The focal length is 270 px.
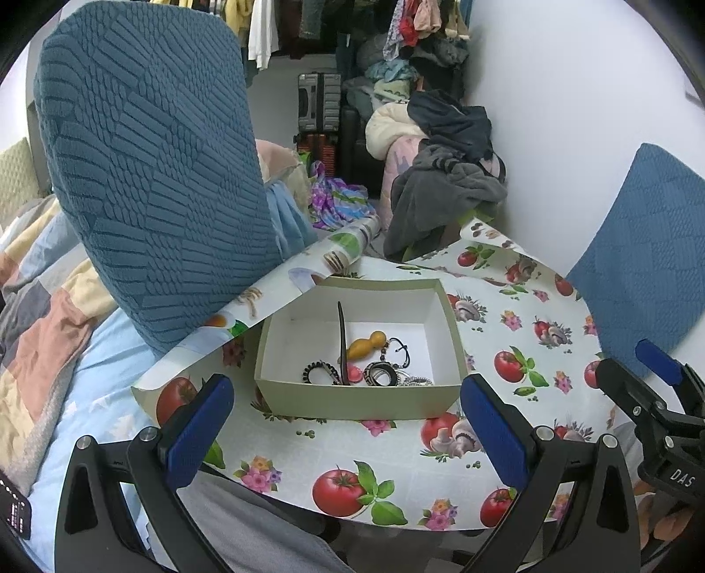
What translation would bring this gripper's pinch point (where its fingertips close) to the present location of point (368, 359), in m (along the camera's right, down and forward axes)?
(0.035, 0.064, 0.286)

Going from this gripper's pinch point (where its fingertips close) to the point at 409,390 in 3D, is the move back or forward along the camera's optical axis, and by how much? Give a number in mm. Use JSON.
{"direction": "forward", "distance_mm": 144}

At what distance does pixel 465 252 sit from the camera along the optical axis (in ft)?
2.69

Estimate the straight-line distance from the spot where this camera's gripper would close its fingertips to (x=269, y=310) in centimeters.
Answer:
16.0

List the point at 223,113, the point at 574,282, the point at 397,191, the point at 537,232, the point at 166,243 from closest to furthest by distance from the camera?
the point at 166,243 < the point at 223,113 < the point at 574,282 < the point at 537,232 < the point at 397,191

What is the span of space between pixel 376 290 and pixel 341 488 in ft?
0.92

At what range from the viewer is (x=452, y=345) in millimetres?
329

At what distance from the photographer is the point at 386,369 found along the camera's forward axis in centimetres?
39.4

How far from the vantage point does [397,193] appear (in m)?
1.03

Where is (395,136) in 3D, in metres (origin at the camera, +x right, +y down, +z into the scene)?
(0.228, -0.738, 1.089)

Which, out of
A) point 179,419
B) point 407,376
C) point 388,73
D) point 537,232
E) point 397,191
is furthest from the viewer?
point 388,73

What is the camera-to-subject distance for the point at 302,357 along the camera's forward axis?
1.347ft

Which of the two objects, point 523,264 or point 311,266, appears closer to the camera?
point 311,266

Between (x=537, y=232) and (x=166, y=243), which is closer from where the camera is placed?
(x=166, y=243)

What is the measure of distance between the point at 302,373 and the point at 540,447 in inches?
14.33

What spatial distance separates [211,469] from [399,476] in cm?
24.7

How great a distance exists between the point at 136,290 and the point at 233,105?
0.965ft

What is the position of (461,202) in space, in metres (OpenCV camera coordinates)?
(0.361, -0.292, 0.766)

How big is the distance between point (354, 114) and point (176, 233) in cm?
146.4

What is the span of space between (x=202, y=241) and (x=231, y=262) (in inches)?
3.09

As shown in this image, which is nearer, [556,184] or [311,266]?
[311,266]

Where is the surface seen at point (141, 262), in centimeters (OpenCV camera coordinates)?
(-17.3, -2.9, 18.0)

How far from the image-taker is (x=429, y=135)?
95.4cm

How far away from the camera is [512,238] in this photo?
0.93 meters

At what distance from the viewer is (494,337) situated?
1.488ft

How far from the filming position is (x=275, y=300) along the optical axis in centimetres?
28.7

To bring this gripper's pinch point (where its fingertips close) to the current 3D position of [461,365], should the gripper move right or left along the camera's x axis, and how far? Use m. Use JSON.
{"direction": "right", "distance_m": 0.140}
